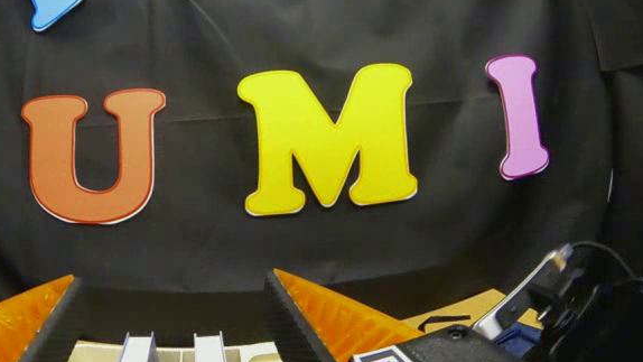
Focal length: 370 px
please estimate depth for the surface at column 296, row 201 26.3 inches
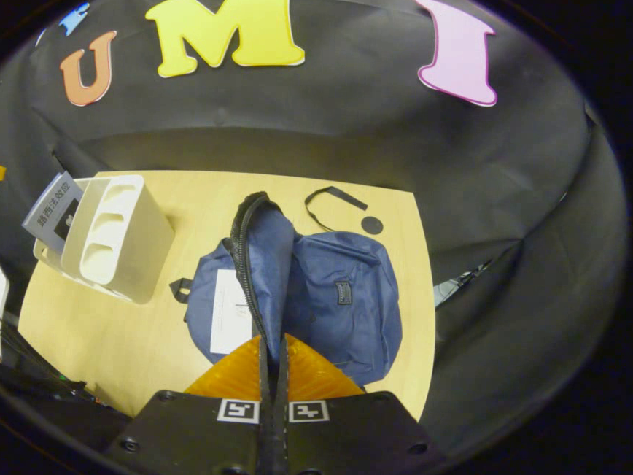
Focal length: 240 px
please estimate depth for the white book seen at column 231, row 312 14.6 inches
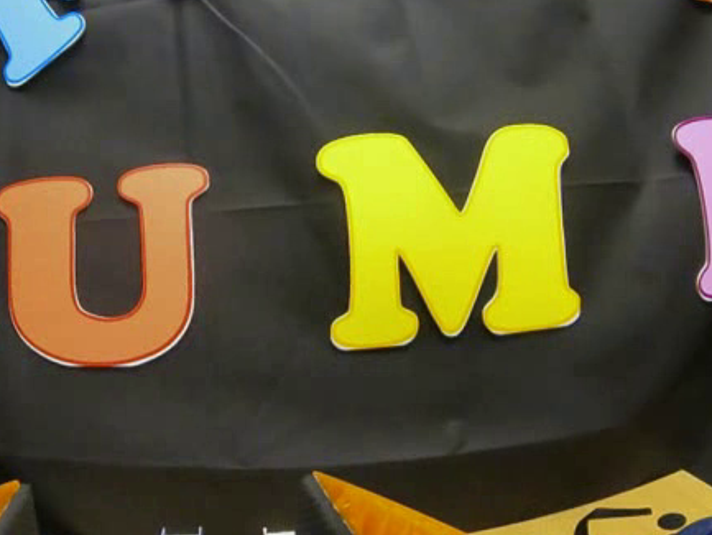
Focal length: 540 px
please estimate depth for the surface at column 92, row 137 23.2 inches
